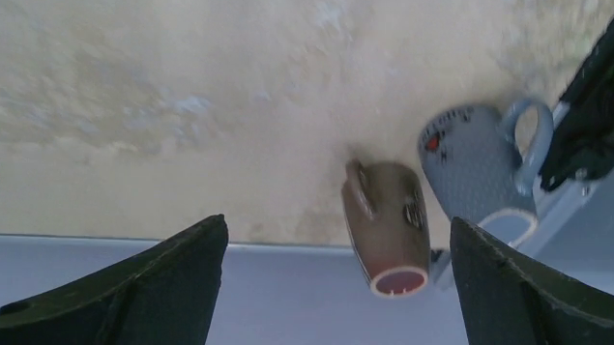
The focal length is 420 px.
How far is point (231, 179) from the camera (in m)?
0.321
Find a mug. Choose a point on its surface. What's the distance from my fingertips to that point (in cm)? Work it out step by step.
Where the fingertips would meet: pixel (338, 225), depth: about 14.8 cm
Mug: pixel (384, 209), depth: about 29.9 cm
Ahead = object depth - fingertip depth = 29.9 - 14.8 = 15.1 cm
Right of the fingertips: about 2.4 cm
Down from the fingertips: about 1.3 cm
Straight-line distance = sqrt(ahead^2 + right^2 + down^2) = sqrt(15.1^2 + 2.4^2 + 1.3^2) = 15.3 cm
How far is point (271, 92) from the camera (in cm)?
26.9
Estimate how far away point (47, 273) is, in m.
0.372
